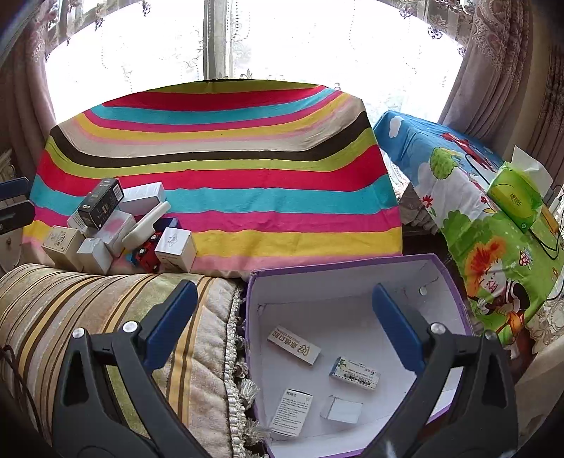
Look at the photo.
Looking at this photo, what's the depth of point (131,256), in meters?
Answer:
Roughly 0.245 meters.
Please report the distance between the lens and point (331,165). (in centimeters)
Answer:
Roughly 46.6 centimeters.
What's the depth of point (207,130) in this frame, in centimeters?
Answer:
Roughly 57.5 centimeters.
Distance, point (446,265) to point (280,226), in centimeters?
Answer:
Roughly 78.1 centimeters.
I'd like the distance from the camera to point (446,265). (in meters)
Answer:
Roughly 0.700 meters.
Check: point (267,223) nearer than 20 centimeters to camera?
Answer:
No.
